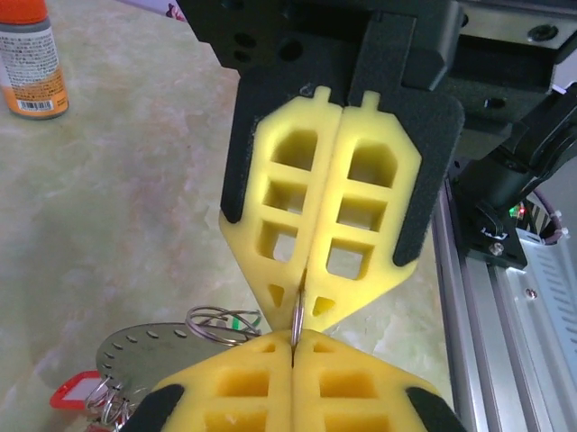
Now determine: pixel (438, 262) or pixel (181, 52), which is farther from the camera?
=> pixel (181, 52)
How far is pixel (516, 398) from where the picture was taken? Measure in cm. Just the number.
=> 25.7
Which one is less deep in the scene, pixel (500, 151) or pixel (392, 269)?
=> pixel (392, 269)
Camera-to-pixel (284, 148) range? Measure in cm. Just the number.
=> 9.0
